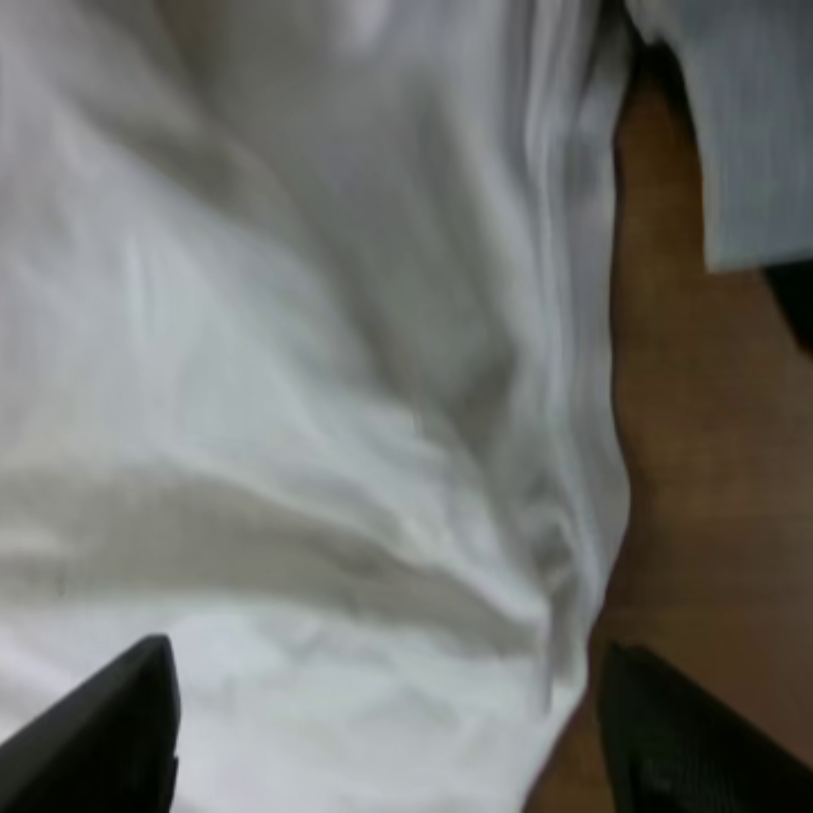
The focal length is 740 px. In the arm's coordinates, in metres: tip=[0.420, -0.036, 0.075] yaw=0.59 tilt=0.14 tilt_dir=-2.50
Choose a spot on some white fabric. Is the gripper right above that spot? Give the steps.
White fabric: at (147, 260)
Where the gripper would land: (455, 402)
Gap right in the picture ≈ -0.071 m
Gap up in the picture ≈ 0.031 m
Picture right, in the arm's axes = (cos(yaw), sin(yaw)) = (cos(0.59), sin(0.59)) = (0.831, 0.556)
Picture up, in the arm's axes = (-sin(yaw), cos(yaw)) = (-0.556, 0.831)
Move = gap right × picture right + gap up × picture up = -0.071 × (0.831, 0.556) + 0.031 × (-0.556, 0.831) = (-0.076, -0.014) m
Goal = tip + move = (0.420, -0.036) + (-0.076, -0.014) = (0.344, -0.050) m
Distance to move = √((-0.076)² + (-0.014)²) = 0.077 m
Lined up (within 0.02 m)? 0.077 ≥ 0.02, so no
